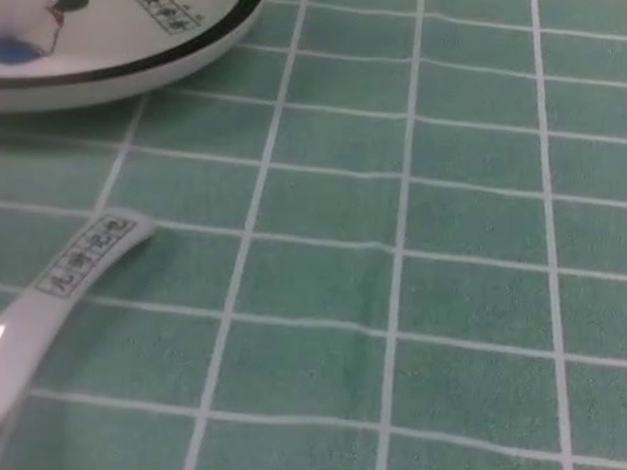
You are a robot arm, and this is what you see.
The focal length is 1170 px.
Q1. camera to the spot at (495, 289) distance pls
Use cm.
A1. around 35.8 centimetres

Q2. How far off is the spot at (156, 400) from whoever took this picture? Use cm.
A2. around 31.2 centimetres

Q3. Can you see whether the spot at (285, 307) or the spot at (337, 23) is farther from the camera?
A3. the spot at (337, 23)

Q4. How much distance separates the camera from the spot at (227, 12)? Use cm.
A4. around 45.2 centimetres

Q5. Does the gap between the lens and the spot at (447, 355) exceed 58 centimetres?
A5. no

